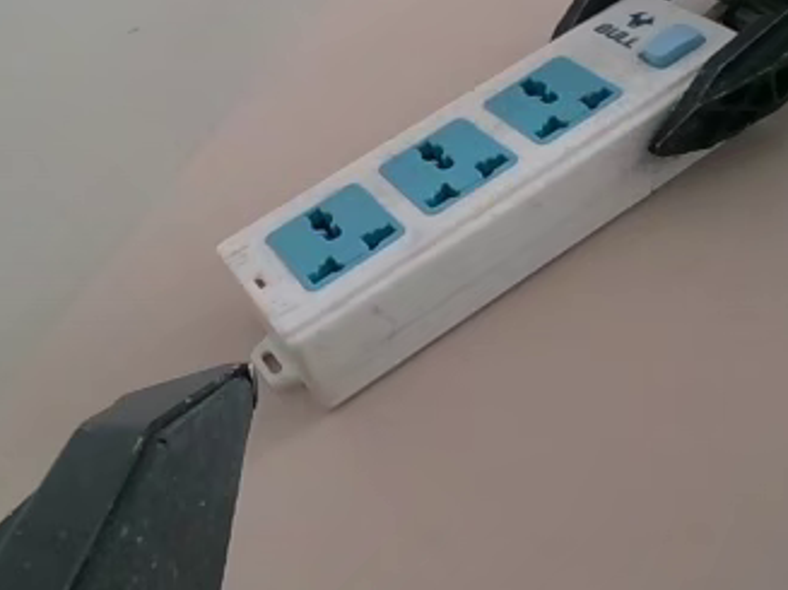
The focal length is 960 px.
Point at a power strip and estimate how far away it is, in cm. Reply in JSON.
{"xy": [439, 220], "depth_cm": 28.3}
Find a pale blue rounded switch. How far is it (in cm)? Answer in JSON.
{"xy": [680, 39], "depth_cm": 30.8}
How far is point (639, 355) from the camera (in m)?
0.29
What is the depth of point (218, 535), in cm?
9.1
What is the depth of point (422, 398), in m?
0.29
